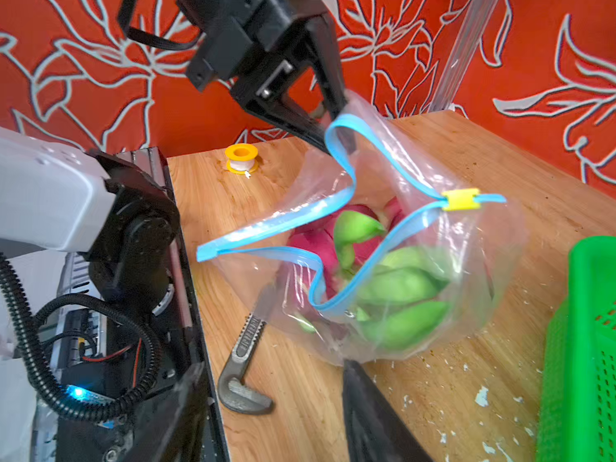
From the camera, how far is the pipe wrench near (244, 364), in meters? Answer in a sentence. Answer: The distance from the camera to the pipe wrench near (244, 364) is 0.257 meters.
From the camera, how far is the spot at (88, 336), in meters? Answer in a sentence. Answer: In camera coordinates, the spot at (88, 336) has a depth of 0.246 meters.
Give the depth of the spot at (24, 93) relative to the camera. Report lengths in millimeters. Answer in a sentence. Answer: The camera sees the spot at (24, 93) at a depth of 357 millimeters.
